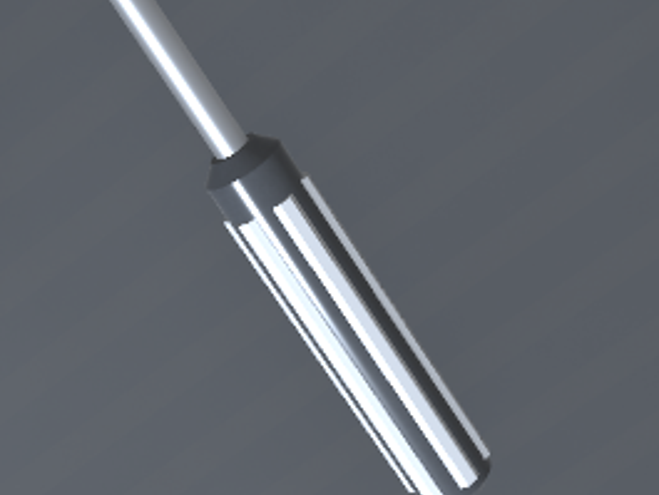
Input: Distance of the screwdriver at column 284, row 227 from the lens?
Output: Roughly 208 millimetres.
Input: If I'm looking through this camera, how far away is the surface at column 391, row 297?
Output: Somewhere near 230 millimetres.
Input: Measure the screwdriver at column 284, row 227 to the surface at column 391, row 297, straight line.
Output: I'd say 31 millimetres.
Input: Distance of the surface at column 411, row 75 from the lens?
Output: Its depth is about 217 millimetres.
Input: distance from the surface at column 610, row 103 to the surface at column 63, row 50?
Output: About 92 millimetres, straight-line.
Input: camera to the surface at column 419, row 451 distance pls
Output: The camera is 224 millimetres from the surface at column 419, row 451.
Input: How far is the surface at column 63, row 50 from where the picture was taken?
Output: Roughly 208 millimetres from the viewpoint.
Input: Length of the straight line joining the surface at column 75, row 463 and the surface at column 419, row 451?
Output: Roughly 62 millimetres in a straight line.
